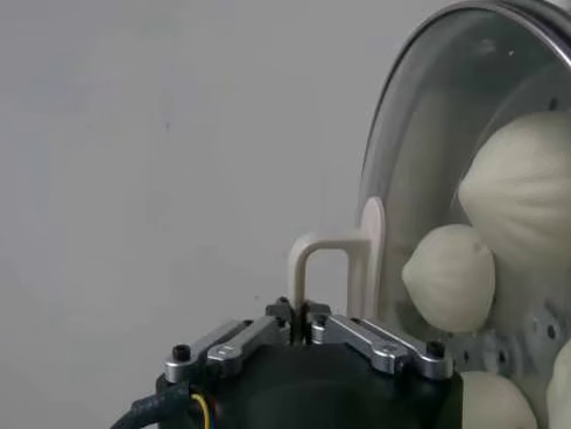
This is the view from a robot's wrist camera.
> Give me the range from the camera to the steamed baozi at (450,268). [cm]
26 cm
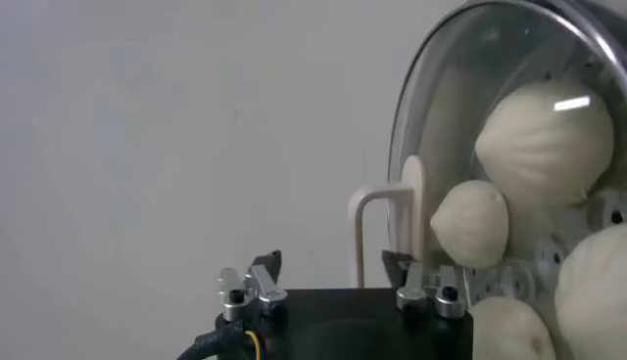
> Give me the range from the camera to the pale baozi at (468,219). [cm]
27 cm
